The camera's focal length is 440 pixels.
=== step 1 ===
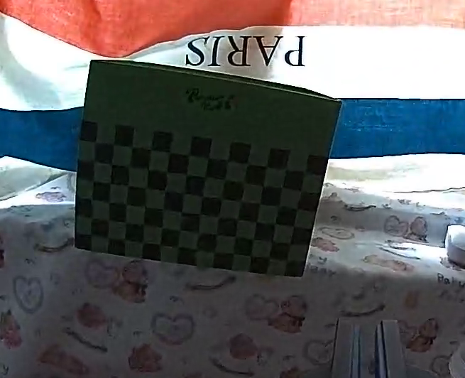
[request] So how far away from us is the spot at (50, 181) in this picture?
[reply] 39.1 cm
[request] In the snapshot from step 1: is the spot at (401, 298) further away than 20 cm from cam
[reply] yes
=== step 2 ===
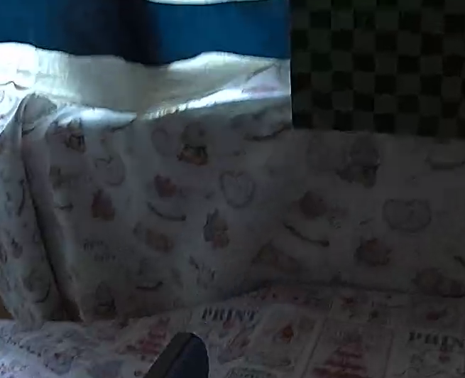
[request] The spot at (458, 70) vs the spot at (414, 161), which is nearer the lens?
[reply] the spot at (458, 70)
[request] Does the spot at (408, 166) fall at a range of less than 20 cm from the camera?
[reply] no
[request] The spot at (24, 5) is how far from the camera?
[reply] 34.5 cm
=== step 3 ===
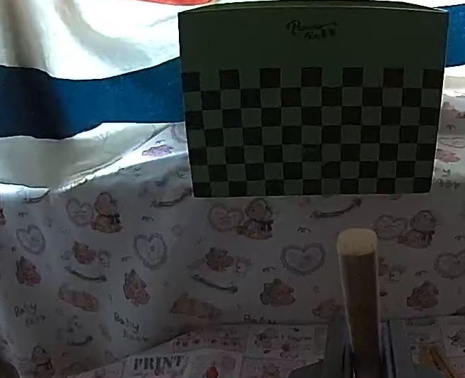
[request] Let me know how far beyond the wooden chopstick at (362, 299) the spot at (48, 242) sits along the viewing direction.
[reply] 30.2 cm
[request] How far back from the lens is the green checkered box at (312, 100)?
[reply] 27.7 cm
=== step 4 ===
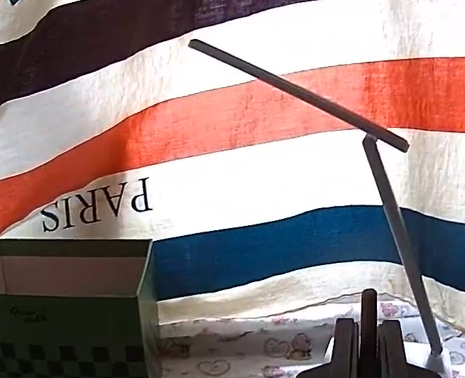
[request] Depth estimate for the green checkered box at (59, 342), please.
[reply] 29.4 cm
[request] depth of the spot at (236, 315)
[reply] 45.2 cm
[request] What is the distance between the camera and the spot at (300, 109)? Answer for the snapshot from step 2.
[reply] 27.5 cm
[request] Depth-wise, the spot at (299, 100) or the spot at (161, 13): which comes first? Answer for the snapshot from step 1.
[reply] the spot at (299, 100)
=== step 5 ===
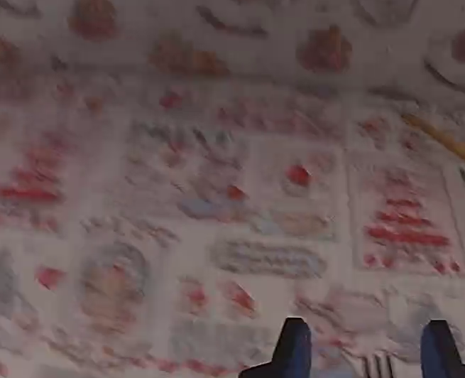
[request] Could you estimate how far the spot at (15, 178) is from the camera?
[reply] 19.5 cm
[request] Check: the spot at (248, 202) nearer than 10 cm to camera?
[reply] no
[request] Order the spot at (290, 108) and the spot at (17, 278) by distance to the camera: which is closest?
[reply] the spot at (17, 278)
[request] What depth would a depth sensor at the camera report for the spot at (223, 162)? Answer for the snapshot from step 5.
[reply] 20.7 cm
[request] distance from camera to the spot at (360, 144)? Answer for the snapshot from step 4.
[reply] 36.8 cm
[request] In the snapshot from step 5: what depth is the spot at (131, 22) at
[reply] 22.5 cm
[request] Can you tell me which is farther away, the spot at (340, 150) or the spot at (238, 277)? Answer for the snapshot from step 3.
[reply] the spot at (238, 277)
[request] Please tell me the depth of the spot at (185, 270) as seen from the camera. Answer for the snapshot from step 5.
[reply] 16.6 cm
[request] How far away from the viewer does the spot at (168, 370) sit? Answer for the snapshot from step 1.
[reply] 35.7 cm
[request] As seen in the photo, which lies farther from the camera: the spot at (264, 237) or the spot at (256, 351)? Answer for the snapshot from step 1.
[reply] the spot at (256, 351)
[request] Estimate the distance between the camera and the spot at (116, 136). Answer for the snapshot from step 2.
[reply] 37.5 cm
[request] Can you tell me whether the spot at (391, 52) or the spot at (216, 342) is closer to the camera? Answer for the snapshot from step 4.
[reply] the spot at (391, 52)
